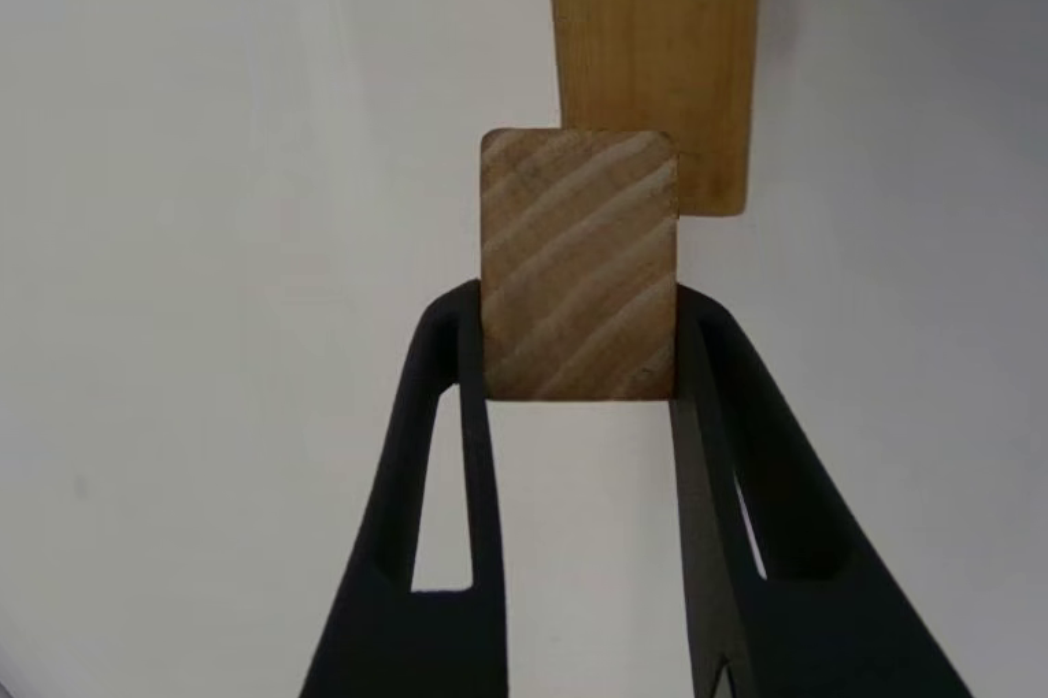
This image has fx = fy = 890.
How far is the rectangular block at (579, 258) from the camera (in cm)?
11.2
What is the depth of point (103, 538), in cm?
36.8
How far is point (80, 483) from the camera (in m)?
0.344
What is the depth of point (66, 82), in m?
0.217
